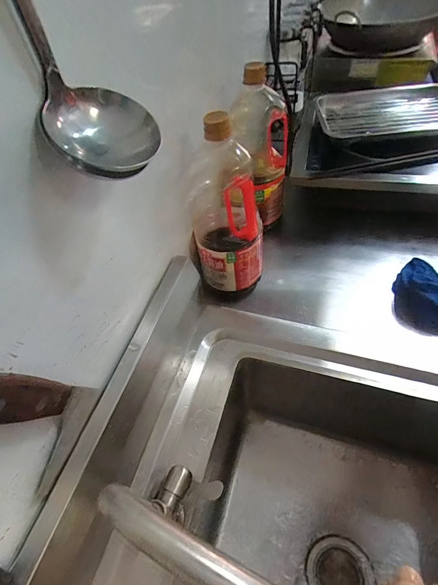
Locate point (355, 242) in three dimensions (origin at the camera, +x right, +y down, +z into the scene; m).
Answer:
(0.272, -0.100, 0.635)

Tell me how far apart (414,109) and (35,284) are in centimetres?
80.2

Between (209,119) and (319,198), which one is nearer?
(209,119)

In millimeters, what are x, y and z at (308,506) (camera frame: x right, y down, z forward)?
(167, 399, 595)

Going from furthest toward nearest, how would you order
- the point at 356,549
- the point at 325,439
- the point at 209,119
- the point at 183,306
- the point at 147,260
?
the point at 325,439, the point at 356,549, the point at 183,306, the point at 147,260, the point at 209,119

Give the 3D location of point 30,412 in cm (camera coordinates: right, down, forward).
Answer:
(-14.0, 8.9, 23.5)

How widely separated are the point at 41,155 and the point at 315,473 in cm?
68.1

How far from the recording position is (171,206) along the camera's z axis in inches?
18.30

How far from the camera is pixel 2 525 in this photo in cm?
26.0

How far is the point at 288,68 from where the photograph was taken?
2.387ft

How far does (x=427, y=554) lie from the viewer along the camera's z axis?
0.535 m

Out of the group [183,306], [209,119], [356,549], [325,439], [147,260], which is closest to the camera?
[209,119]

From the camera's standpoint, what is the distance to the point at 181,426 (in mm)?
431

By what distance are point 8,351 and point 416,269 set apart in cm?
59.2

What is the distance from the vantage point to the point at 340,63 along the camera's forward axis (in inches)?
40.58

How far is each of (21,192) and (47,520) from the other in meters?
0.307

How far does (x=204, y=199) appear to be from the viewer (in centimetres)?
50.5

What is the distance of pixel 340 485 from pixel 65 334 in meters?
0.592

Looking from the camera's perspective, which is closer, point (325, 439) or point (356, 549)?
point (356, 549)

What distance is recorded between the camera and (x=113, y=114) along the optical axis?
0.227 meters

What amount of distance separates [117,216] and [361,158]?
48.2 cm

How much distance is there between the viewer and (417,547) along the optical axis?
0.541 m

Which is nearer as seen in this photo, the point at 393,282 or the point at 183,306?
the point at 183,306
